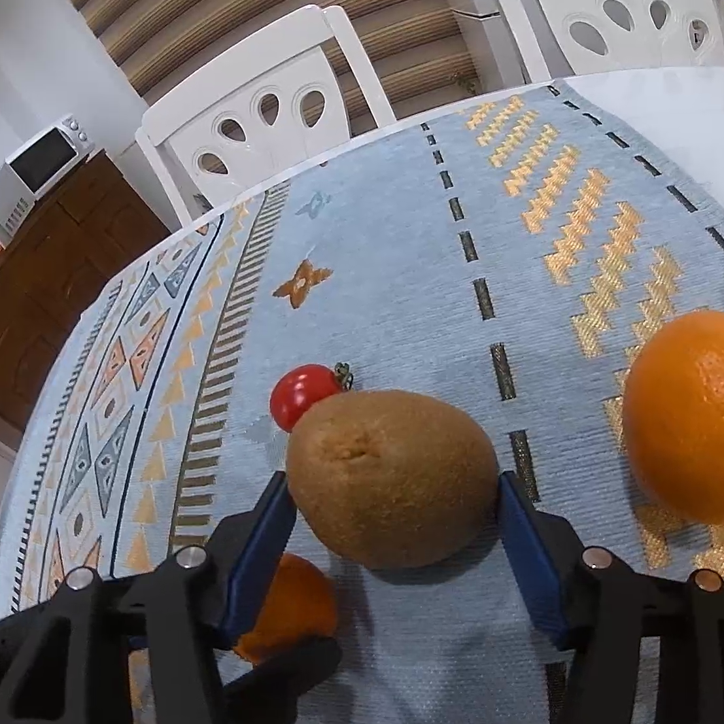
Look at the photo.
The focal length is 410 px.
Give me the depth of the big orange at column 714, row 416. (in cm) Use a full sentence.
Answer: The big orange at column 714, row 416 lies at roughly 6.7 cm from the camera.
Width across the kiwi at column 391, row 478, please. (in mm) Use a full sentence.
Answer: A gripper closing on the kiwi at column 391, row 478 needs an opening of about 56 mm.
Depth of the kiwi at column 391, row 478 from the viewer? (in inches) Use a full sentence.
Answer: From the viewpoint of this photo, the kiwi at column 391, row 478 is 3.5 in away.
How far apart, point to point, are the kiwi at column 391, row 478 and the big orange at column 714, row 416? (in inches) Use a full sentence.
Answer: The distance of the kiwi at column 391, row 478 from the big orange at column 714, row 416 is about 2.9 in.
